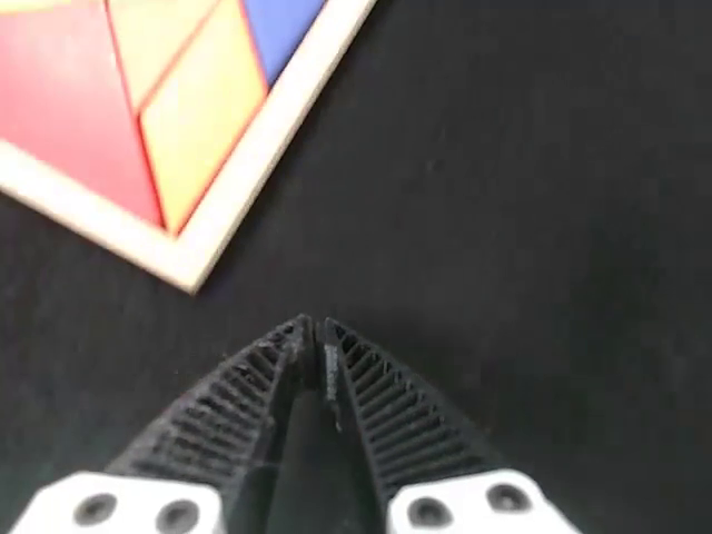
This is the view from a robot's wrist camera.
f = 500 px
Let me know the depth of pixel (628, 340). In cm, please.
15

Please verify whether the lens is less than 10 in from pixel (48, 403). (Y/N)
Y

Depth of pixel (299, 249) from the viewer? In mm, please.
146

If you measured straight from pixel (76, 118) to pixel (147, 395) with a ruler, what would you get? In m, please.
0.08

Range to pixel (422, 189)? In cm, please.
15

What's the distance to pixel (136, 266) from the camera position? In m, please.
0.14

